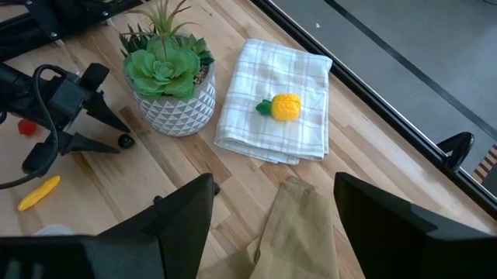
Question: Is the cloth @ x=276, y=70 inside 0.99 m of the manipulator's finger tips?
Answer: Yes

